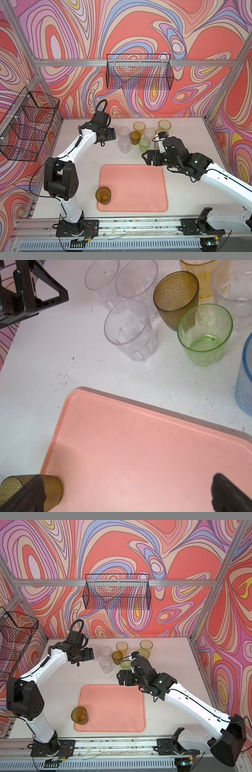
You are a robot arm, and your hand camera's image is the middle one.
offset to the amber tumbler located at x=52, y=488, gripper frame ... 13 cm left, 23 cm down, 16 cm forward
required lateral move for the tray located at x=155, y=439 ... right
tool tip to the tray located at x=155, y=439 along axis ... 17 cm
